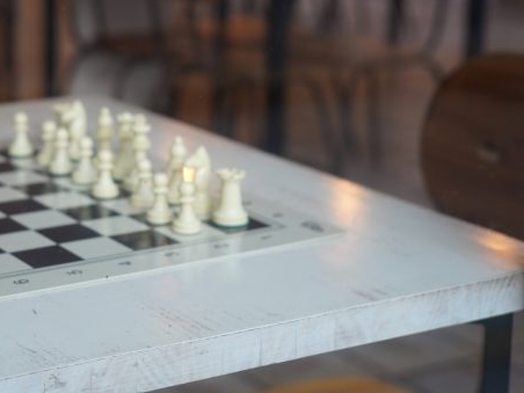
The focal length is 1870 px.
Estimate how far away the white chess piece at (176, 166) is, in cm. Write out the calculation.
Endpoints: (180, 135), (169, 203)
Physical span ≈ 6.5 cm
Span in the image = √((180 − 169)² + (203 − 135)²) = 69 px
Distance from the camera = focal length × physical span ÷ span in the image = 1870 × 6.5 ÷ 69 = 176.2 cm
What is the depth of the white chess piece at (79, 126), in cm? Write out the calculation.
Endpoints: (77, 100), (77, 161)
Physical span ≈ 6.3 cm
Span in the image = 161 − 100 = 61 px
Distance from the camera = focal length × physical span ÷ span in the image = 1870 × 6.3 ÷ 61 = 193.1 cm
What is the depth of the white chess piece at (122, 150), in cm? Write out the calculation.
Endpoints: (126, 111), (121, 180)
Physical span ≈ 6.9 cm
Span in the image = √((126 − 121)² + (180 − 111)²) = 69 px
Distance from the camera = focal length × physical span ÷ span in the image = 1870 × 6.9 ÷ 69 = 187.0 cm
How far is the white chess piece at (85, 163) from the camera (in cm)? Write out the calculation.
Endpoints: (90, 138), (79, 185)
Physical span ≈ 4.8 cm
Span in the image = √((90 − 79)² + (185 − 138)²) = 48 px
Distance from the camera = focal length × physical span ÷ span in the image = 1870 × 4.8 ÷ 48 = 187.0 cm
